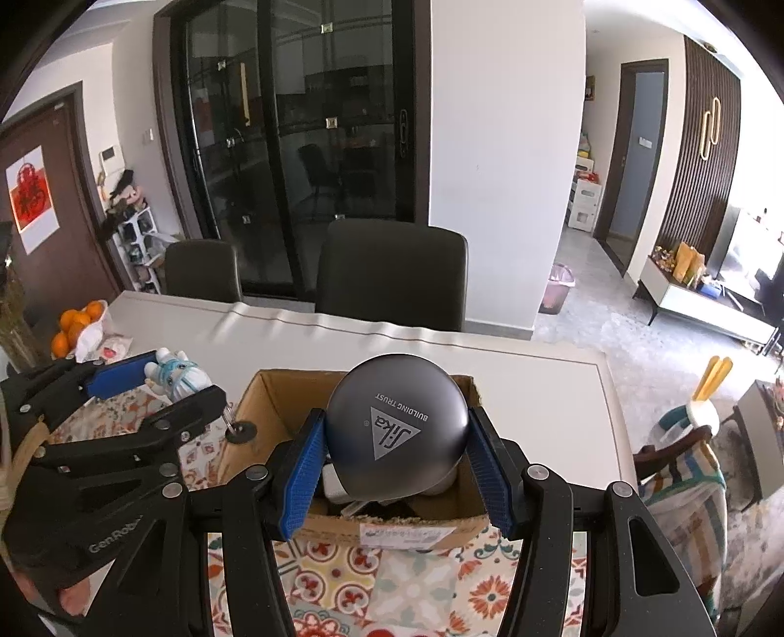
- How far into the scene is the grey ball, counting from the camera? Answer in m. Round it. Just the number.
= 0.10
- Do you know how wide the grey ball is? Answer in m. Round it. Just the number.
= 0.05
